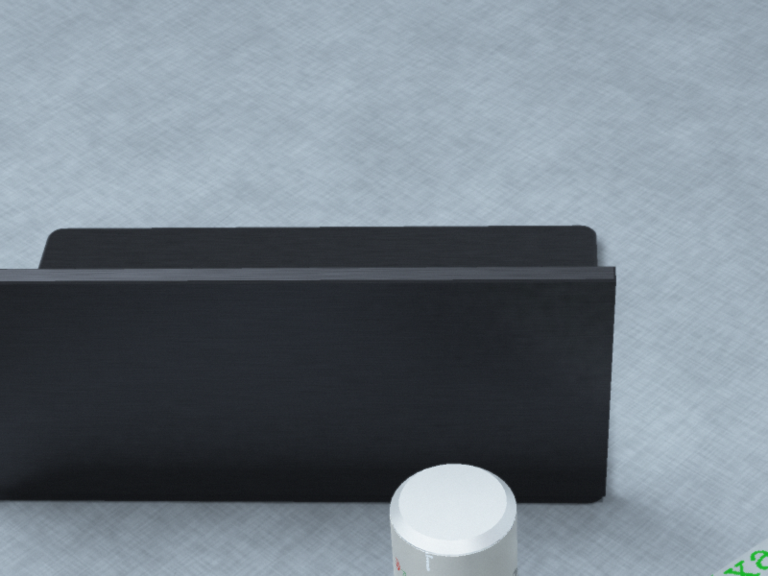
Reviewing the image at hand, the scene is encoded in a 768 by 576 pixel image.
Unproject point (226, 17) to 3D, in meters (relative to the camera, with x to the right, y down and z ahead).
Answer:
(-0.110, -0.188, 1.420)

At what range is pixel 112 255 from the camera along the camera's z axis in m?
1.19

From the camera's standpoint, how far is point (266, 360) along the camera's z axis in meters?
0.92

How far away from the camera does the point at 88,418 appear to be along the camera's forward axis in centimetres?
97.6

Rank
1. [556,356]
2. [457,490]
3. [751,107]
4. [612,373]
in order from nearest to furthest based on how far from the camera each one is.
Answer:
[457,490] → [556,356] → [612,373] → [751,107]

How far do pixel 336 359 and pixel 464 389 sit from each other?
63 mm

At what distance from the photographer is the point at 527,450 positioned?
0.99m

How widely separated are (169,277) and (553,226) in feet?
1.23

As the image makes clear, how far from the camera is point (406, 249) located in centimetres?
118.4

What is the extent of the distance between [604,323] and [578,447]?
116 millimetres

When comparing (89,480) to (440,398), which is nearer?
(440,398)

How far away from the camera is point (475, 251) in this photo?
1179 mm

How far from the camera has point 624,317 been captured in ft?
3.75

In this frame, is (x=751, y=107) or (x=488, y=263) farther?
(x=751, y=107)

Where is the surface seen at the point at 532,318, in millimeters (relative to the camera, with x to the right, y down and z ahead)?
(64, 13, 883)

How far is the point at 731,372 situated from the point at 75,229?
1.303ft

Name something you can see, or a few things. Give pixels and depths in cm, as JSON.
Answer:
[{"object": "laptop", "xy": [305, 363], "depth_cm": 92.3}]

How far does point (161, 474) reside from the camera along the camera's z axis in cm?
102.3
